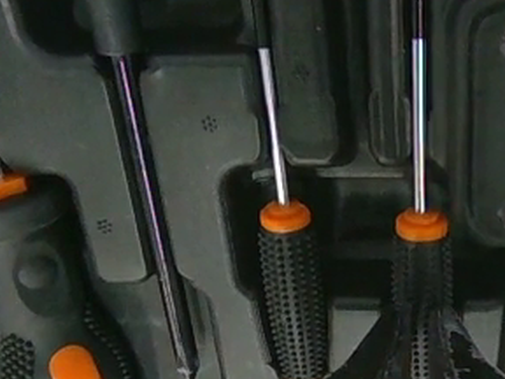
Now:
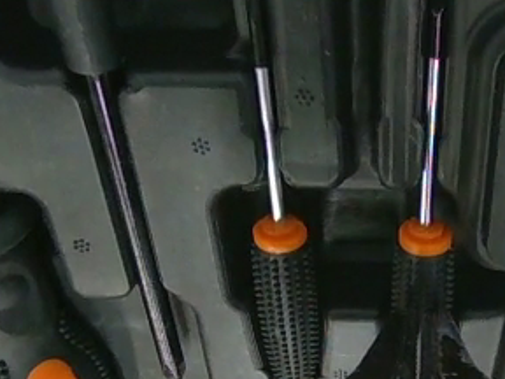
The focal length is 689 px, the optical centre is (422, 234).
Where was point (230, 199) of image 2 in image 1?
[240, 183]
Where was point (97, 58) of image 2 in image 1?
[121, 40]
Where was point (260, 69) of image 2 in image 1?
[262, 50]
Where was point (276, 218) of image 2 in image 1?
[281, 201]
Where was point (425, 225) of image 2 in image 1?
[420, 212]
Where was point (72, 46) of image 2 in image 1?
[100, 29]
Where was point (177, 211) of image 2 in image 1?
[190, 190]
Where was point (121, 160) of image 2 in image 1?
[141, 140]
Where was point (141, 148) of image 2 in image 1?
[158, 126]
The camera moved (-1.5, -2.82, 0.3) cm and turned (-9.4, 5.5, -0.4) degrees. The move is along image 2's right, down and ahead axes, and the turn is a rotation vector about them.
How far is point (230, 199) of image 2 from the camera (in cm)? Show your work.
Match in image 1: (240, 183)
Lens distortion: small
Without the rotation = (240, 183) rotated by (9.4, -5.5, 0.4) degrees = (162, 62)
Disparity in y = 62 − 199 = -137 px
Pixels from centre = 62 − 234 = -172 px
Depth = (focal length × move down − pixels from centre × move ahead) ÷ disparity = (689 × (-2.82) − (-172) × 0.3) ÷ (-137) = (-1942.98 − (-51.6)) ÷ (-137) = -1891.38 ÷ (-137) = 13.8 cm
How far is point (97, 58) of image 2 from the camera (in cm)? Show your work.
Match in image 1: (121, 40)
Lens distortion: small
Without the rotation = (121, 40) rotated by (9.4, -5.5, 0.4) degrees = (17, -106)
Disparity in y = -106 − 58 = -164 px
Pixels from centre = -106 − 234 = -340 px
Depth = (focal length × move down − pixels from centre × move ahead) ÷ disparity = (689 × (-2.82) − (-340) × 0.3) ÷ (-164) = (-1942.98 − (-102)) ÷ (-164) = -1840.98 ÷ (-164) = 11.2 cm
